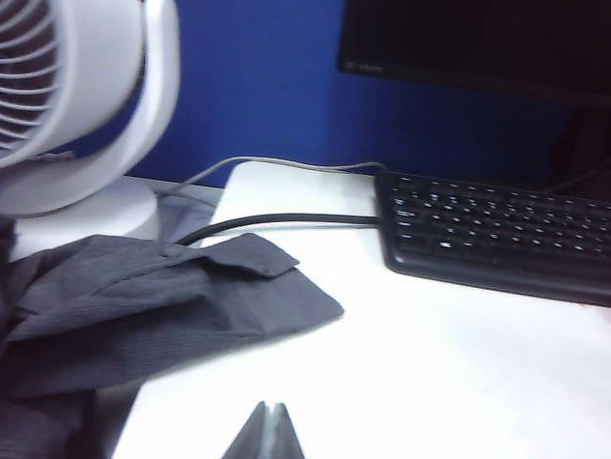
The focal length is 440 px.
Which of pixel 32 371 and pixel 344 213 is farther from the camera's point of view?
pixel 344 213

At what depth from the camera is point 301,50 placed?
1.618ft

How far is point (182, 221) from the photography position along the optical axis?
18.65 inches

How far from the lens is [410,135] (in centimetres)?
54.0

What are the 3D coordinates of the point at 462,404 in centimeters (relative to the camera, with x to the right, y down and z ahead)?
(8.6, 9.6, 23.9)

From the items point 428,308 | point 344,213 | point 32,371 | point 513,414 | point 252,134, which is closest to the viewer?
point 32,371

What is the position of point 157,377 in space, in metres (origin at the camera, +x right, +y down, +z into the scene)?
(-0.075, 0.075, 0.226)

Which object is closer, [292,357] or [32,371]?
[32,371]

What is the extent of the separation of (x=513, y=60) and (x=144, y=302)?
35.3cm

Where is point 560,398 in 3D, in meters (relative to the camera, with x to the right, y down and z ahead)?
(0.148, 0.098, 0.253)

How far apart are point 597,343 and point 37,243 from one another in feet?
1.320

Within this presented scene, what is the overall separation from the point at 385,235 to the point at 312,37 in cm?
25.1

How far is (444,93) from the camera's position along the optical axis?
0.511 meters

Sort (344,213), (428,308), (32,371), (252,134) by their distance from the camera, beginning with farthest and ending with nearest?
(252,134) > (344,213) > (428,308) > (32,371)

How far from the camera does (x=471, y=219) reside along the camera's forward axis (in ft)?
1.302

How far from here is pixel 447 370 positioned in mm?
260

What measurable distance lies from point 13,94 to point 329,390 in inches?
10.37

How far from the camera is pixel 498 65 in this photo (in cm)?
37.8

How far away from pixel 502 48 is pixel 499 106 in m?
0.157

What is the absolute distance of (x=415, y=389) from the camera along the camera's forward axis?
0.243 metres

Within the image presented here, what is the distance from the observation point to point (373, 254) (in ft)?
1.220

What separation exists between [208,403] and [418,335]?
0.140 m
